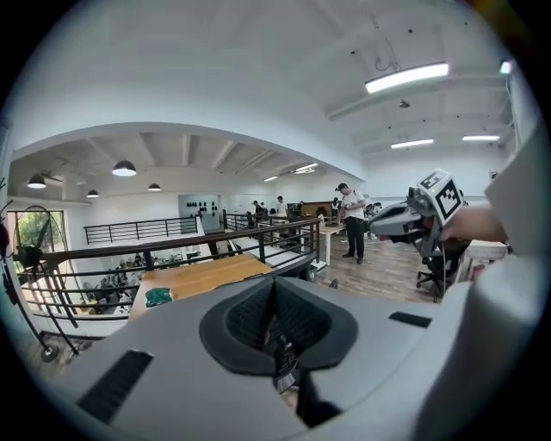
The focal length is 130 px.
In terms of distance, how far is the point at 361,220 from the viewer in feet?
8.675

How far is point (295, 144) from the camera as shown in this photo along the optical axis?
76.33 inches

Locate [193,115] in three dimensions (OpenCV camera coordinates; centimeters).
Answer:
(-83.0, -105.1, 99.8)

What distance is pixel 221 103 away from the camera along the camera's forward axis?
116.1cm

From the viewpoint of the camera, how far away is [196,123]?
103.4cm

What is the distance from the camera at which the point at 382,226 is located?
211 millimetres

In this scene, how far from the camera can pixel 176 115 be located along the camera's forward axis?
2.924 feet

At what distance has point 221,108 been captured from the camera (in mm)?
1173

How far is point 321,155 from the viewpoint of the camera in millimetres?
2420

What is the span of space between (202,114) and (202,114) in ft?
0.036

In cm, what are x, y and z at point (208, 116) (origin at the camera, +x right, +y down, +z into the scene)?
(-70.2, -109.1, 109.8)

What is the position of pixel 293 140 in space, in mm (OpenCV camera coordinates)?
(307, -1246, 1901)

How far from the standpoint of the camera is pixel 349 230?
2.843m
